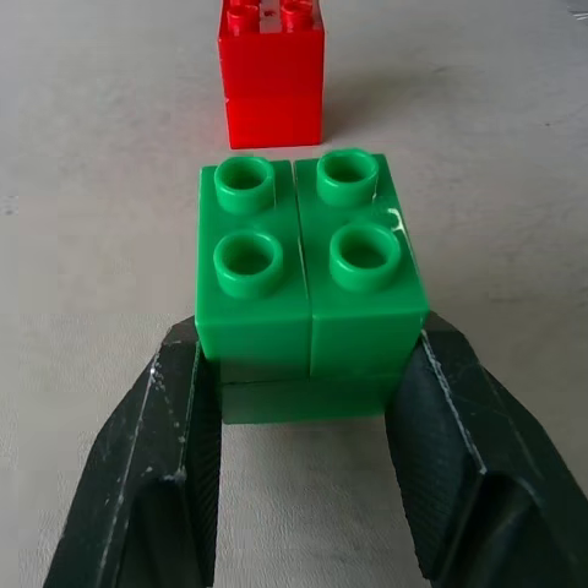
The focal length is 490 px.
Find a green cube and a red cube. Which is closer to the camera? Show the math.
Green cube: at (314, 277), depth: about 7.4 cm
Red cube: at (271, 72), depth: about 15.1 cm
Comparison: 7.4 < 15.1
Answer: green cube
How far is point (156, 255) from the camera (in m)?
0.142
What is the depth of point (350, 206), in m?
0.079
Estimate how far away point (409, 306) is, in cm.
6.9
